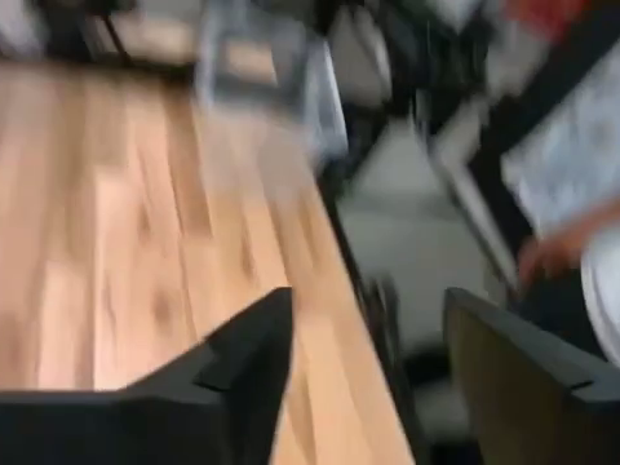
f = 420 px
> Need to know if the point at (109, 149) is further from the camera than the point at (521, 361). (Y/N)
Y
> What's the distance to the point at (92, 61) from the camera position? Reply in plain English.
Estimated at 25.2 inches.
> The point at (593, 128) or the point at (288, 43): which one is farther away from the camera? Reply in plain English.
The farther one is the point at (593, 128).
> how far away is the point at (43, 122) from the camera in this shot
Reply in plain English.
I'd estimate 21.7 inches.
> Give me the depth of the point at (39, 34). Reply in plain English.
I'd estimate 23.9 inches.
